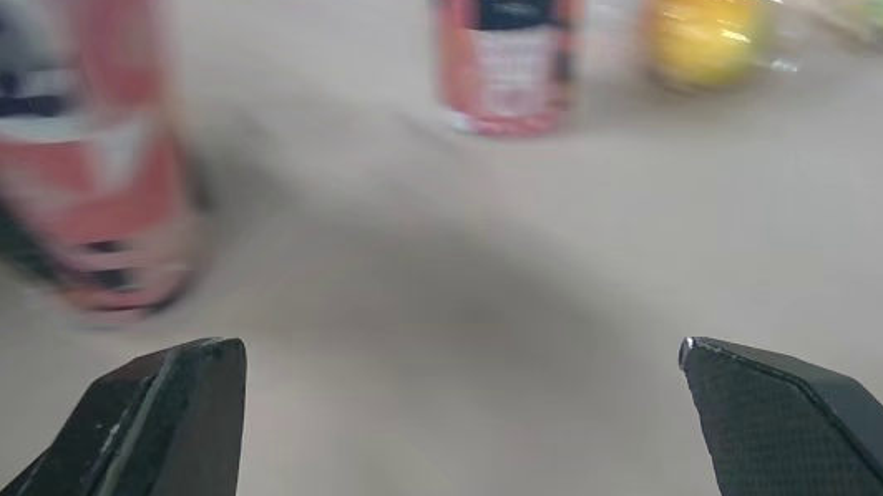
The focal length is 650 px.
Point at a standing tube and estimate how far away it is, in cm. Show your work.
Location: (507, 17)
Edges: (437, 18), (576, 18)
Apparent span = 576 - 437 = 139 px
Real span ≈ 6.6 cm
Depth = focal length · real span / apparent span = 650 · 6.6 / 139 = 30.9 cm
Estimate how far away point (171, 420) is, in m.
0.069
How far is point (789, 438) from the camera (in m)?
0.076
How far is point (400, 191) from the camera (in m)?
0.291
